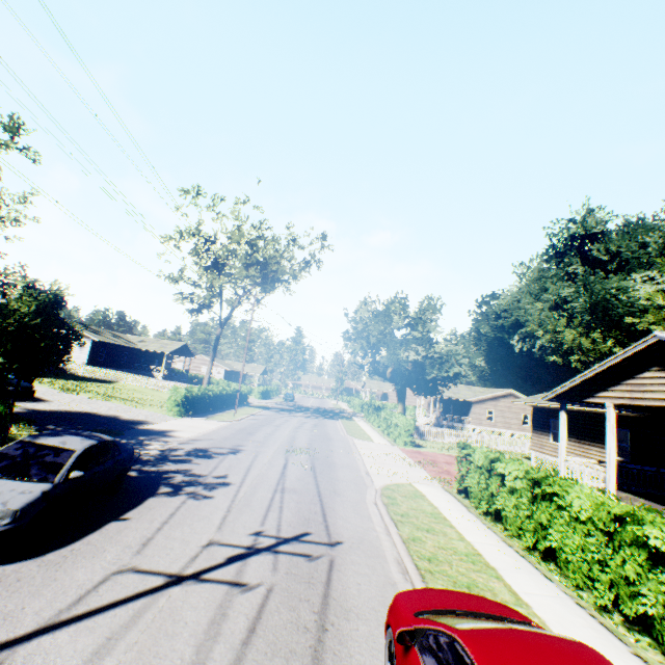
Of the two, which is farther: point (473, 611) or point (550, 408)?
point (550, 408)

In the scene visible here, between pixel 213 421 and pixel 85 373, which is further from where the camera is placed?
pixel 85 373

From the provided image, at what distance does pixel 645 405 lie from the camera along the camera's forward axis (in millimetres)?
11539

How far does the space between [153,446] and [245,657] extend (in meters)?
12.6

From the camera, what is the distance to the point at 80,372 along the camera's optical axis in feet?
125

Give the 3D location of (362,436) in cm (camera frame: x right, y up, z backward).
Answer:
(237, -837, -2664)

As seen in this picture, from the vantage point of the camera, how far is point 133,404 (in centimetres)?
2547

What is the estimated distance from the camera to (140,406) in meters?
25.3

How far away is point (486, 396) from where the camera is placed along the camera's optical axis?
1860 inches

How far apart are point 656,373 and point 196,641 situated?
14275mm

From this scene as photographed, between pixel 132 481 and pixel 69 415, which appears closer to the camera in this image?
pixel 132 481

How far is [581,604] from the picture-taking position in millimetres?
6625

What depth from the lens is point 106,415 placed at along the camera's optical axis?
20047 mm

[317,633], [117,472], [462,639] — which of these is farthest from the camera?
[117,472]

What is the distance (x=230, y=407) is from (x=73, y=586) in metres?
31.1

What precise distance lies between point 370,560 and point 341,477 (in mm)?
6614

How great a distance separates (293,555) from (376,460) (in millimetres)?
11661

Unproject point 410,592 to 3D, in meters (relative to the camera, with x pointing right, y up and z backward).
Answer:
(1.12, -3.72, -4.75)

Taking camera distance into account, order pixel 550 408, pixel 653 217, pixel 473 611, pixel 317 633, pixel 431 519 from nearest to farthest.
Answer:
pixel 473 611 → pixel 317 633 → pixel 431 519 → pixel 550 408 → pixel 653 217

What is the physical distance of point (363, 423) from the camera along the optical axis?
125 ft

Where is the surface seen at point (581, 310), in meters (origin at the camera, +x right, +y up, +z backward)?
(34.94, 3.14, -46.69)

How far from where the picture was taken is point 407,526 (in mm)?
9430

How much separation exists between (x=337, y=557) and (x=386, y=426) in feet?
76.9
